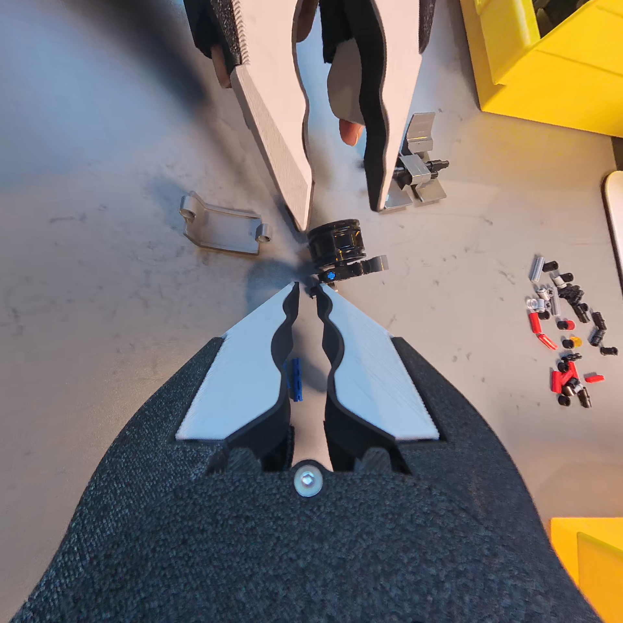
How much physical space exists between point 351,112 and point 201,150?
8.8cm

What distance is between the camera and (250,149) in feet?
0.530

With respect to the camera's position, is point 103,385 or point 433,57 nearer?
point 103,385

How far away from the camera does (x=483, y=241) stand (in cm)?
20.3

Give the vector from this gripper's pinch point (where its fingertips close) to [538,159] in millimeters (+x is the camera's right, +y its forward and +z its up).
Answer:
(203, 82, 122)

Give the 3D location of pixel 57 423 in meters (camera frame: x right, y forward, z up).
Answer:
(-0.114, 0.117, -0.050)

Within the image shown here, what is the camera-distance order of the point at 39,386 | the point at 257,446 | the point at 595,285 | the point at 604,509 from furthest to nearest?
the point at 595,285 → the point at 604,509 → the point at 39,386 → the point at 257,446

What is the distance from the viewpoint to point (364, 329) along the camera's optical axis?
99 millimetres

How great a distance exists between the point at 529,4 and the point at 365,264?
21.6 cm

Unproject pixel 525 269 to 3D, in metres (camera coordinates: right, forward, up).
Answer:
(0.173, 0.211, 0.034)

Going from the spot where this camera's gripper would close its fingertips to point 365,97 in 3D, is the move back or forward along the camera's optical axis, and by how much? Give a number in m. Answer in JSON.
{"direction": "back", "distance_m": 0.035}

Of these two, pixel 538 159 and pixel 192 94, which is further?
pixel 538 159

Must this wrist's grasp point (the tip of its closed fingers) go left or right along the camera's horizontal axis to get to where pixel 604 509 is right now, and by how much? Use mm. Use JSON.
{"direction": "right", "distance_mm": 221}

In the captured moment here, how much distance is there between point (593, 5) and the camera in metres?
0.145

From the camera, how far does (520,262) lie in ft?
0.691

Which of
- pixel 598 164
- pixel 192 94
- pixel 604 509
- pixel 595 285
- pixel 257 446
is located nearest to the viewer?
pixel 257 446

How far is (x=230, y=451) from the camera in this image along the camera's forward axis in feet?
0.204

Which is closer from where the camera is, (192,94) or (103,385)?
(103,385)

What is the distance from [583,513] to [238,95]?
13.20 inches

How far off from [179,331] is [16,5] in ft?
0.626

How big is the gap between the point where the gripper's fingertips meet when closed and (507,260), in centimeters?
16.7

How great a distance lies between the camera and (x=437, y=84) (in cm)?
21.4

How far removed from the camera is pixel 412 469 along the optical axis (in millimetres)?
57

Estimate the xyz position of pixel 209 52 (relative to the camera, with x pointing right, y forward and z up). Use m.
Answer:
(-0.043, 0.109, 0.108)

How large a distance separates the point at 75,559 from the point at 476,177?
284mm

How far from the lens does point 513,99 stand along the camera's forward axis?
0.210 m
